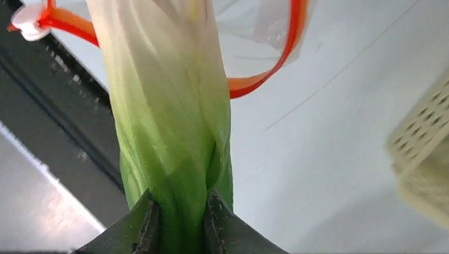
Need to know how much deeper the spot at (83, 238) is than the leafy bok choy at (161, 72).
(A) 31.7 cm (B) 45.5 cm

(A)

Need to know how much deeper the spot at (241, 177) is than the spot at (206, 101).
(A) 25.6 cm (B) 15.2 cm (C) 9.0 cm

(A)

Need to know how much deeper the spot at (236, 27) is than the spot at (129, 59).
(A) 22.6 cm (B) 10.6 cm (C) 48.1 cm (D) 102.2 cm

(A)

